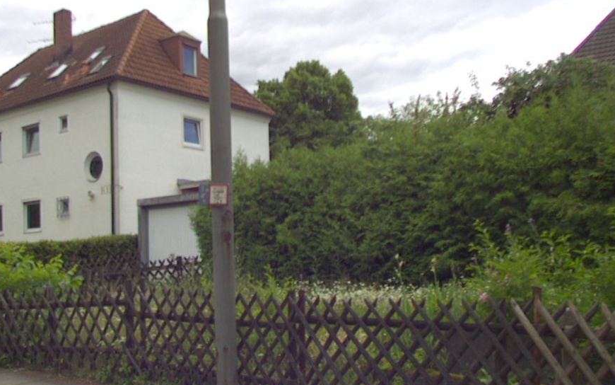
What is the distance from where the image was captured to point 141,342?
746 centimetres

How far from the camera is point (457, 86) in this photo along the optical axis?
18.5m

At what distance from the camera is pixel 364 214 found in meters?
10.8

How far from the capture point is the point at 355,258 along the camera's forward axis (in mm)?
10535

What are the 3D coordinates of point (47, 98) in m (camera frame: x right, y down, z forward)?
(-9.47, -3.37, 24.89)

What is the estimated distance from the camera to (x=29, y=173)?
83.9ft

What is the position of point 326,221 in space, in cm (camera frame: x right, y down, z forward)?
(27, 44, 1099)

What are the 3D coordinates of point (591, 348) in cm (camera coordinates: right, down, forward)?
(188, 103, 499)

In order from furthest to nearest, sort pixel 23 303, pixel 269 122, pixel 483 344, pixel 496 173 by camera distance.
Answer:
pixel 269 122
pixel 496 173
pixel 23 303
pixel 483 344

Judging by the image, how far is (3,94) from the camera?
2896 cm

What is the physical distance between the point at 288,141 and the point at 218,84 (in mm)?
5892

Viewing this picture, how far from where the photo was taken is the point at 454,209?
9.97 metres

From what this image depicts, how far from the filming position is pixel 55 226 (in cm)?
2450

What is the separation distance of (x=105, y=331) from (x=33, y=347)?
1.19 meters

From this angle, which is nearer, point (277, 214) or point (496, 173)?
point (496, 173)

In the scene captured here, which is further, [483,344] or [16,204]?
[16,204]

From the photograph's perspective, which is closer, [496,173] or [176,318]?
[176,318]

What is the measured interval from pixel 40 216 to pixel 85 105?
6.24 m

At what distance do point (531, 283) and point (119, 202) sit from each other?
18.3 metres

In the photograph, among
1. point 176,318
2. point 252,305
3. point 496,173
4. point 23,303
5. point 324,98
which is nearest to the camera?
point 252,305

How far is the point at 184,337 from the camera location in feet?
23.2

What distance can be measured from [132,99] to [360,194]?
1481 centimetres

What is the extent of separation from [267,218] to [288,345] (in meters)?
5.08
